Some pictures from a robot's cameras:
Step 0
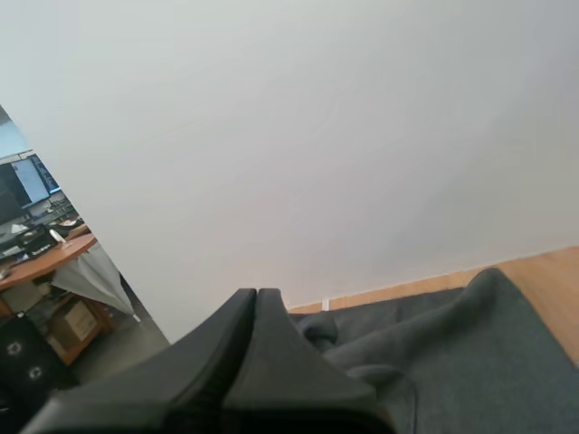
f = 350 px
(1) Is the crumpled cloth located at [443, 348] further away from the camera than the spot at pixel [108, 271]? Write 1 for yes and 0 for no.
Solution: 0
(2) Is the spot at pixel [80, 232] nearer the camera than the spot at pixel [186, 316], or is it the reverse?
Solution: The spot at pixel [186, 316]
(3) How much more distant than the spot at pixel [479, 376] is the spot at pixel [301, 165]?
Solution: 17.0 cm
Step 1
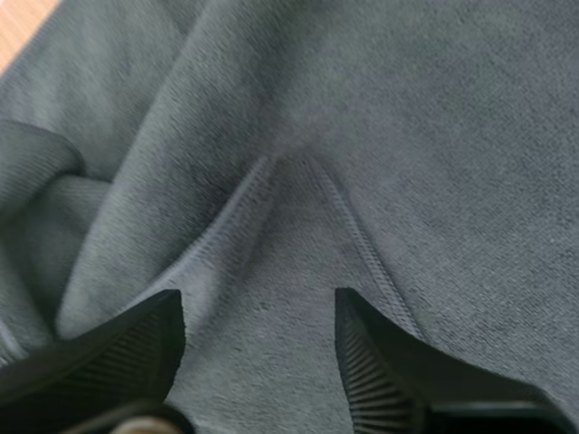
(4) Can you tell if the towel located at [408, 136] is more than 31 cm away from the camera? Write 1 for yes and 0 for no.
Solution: 0
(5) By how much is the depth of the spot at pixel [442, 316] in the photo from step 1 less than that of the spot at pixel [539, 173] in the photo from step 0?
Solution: 31.4 cm
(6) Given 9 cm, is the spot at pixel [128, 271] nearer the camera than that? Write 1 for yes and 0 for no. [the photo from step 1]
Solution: 0
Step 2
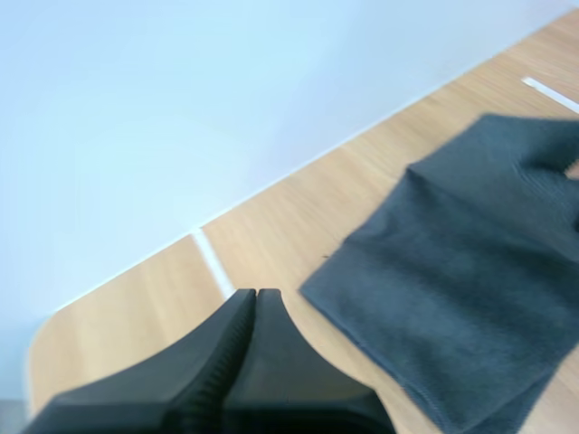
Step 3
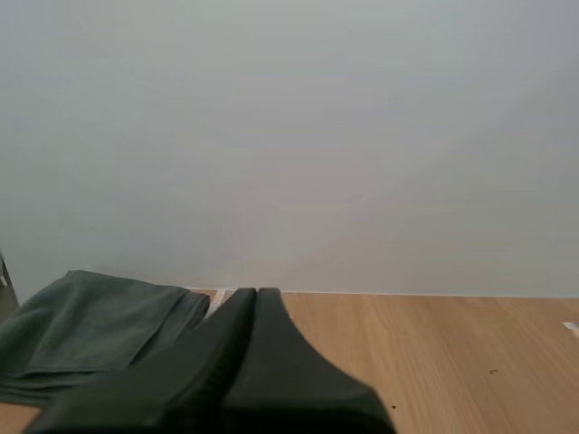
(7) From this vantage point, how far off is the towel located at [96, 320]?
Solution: 38.8 cm
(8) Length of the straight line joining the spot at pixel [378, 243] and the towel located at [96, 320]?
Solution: 35.4 cm
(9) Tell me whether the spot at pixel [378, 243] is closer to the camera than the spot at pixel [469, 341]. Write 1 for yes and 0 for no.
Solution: 0
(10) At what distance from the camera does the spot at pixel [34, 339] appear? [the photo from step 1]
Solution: 16.6 cm
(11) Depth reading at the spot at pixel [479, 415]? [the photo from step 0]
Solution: 30.5 cm
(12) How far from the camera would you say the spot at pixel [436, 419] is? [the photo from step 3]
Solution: 29.9 cm
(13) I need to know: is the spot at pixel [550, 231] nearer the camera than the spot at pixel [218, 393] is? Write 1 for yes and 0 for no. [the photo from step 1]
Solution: 1
